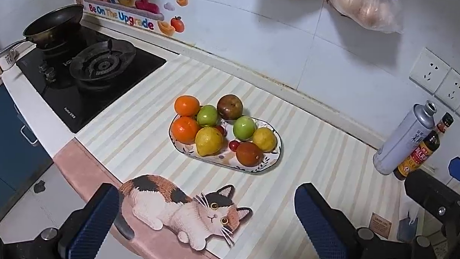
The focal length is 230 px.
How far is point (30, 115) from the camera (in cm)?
61.9
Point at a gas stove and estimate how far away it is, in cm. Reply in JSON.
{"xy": [98, 73], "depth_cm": 70.5}
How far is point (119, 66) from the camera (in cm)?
72.9
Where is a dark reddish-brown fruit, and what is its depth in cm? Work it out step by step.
Position in the image: (229, 107)
Endpoints: (225, 94), (234, 120)
Span in the image = sqrt((234 - 225)**2 + (120 - 94)**2) = 28 px
True span ~ 6.4 cm
Depth = focal length * true span / span in the image = 230 * 6.4 / 28 = 52.6 cm
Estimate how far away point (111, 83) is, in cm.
70.3
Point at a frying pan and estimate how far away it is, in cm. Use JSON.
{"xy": [54, 28], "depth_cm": 73.4}
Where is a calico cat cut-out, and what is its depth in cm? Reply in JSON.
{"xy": [183, 208], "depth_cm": 45.9}
